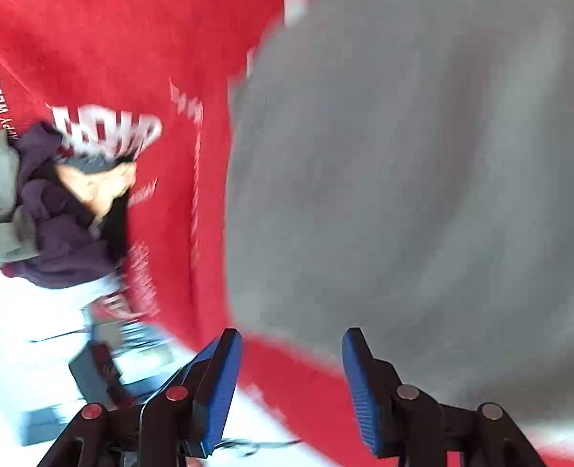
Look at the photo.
### Not the pixel distance, the real one: how far is pixel column 88, row 116 from pixel column 97, row 264, in cm?
45 cm

### Pixel column 62, row 188 and pixel column 306, row 98: which of them is farther from the lens?
Pixel column 62, row 188

### which is deeper pixel column 97, row 264 or pixel column 88, row 116
Pixel column 97, row 264

### which one is more distant pixel column 458, row 380 or pixel column 160, row 204
Pixel column 160, row 204

### Looking at this photo, what's the depth of pixel column 54, row 173, in cm?
63 cm

